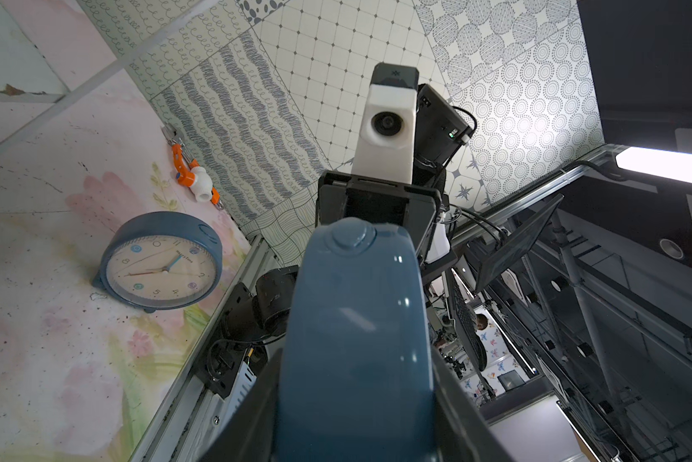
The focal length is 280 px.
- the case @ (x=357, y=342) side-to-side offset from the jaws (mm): right by 1
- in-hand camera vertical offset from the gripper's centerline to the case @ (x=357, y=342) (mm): up by 23
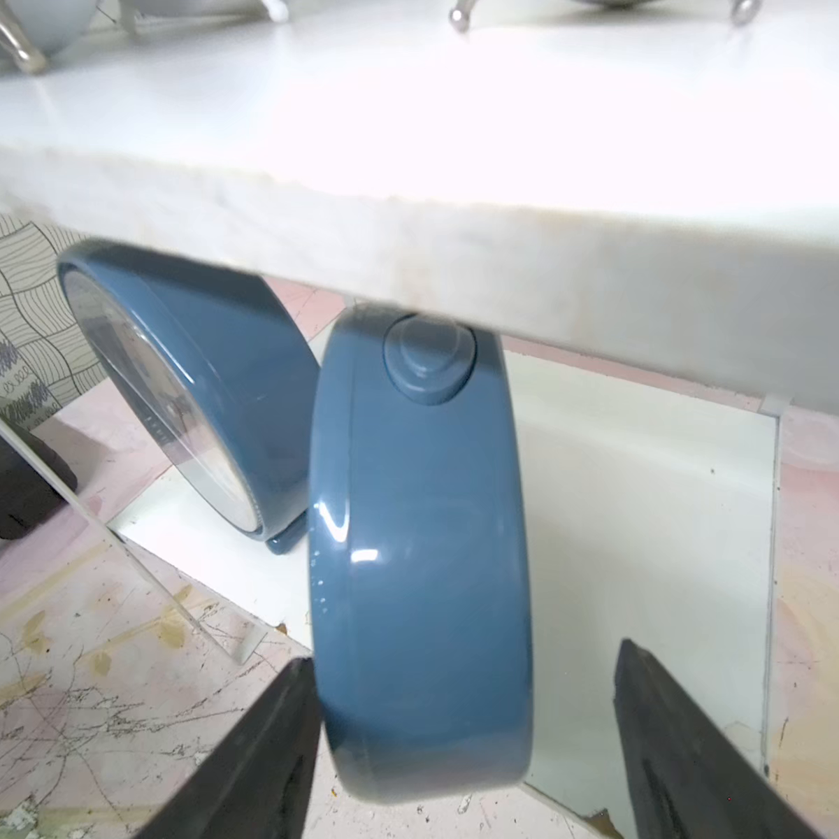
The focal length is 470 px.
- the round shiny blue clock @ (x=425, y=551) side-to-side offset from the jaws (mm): left by 7
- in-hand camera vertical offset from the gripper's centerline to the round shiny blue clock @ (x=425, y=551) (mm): up by 34
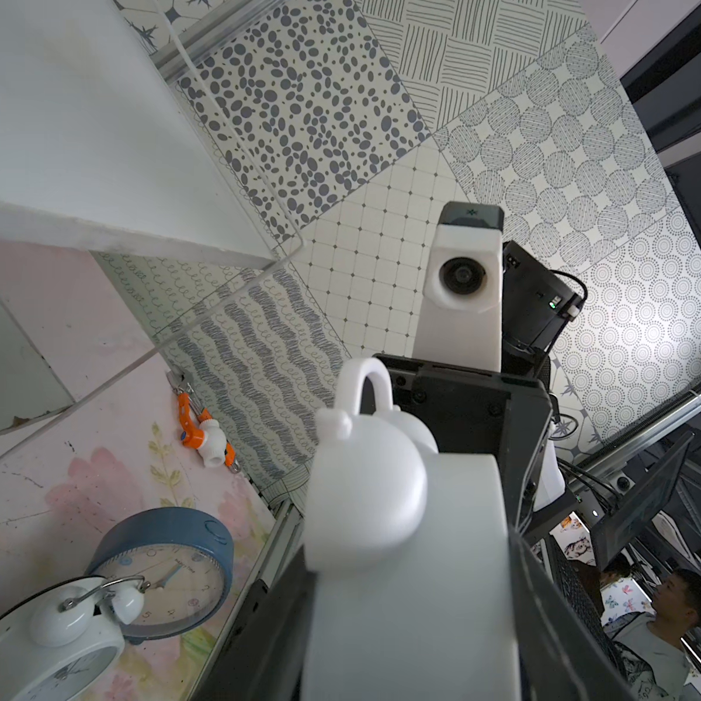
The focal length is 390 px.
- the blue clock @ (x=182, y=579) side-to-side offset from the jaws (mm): left by 219
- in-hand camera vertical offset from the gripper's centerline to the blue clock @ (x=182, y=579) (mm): down by 275
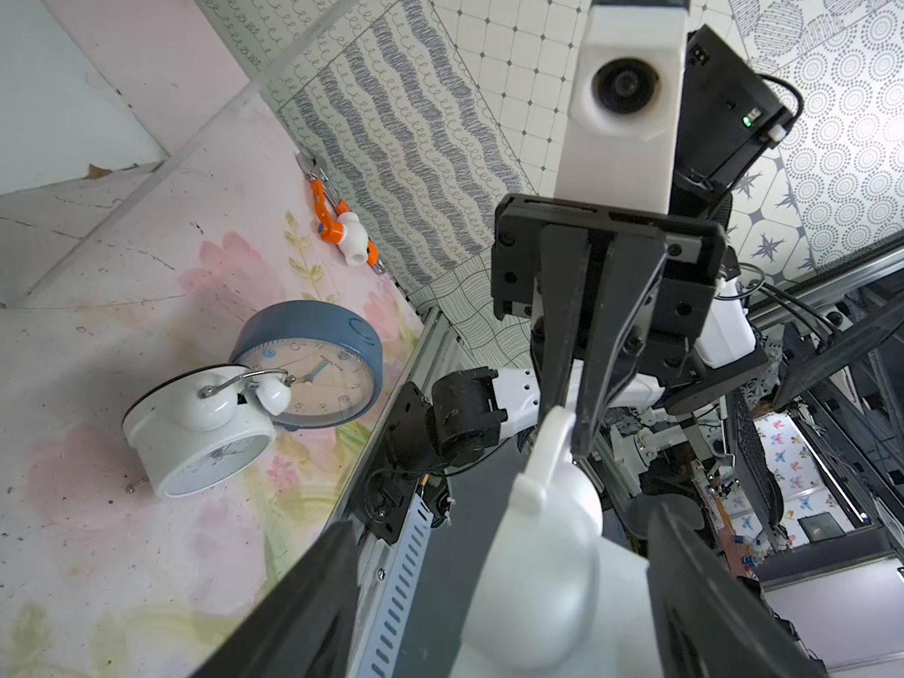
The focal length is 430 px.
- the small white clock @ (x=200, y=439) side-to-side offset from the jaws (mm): left by 189
